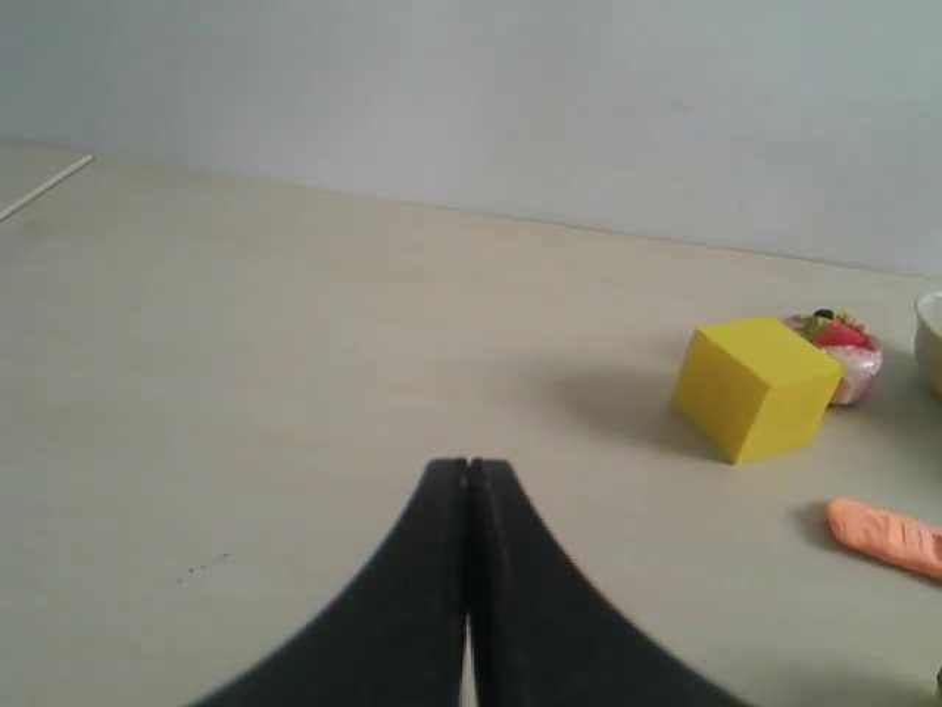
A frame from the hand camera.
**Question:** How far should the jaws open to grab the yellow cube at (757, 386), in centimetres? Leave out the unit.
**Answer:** 8.9

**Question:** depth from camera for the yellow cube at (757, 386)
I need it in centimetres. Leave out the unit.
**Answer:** 39.2

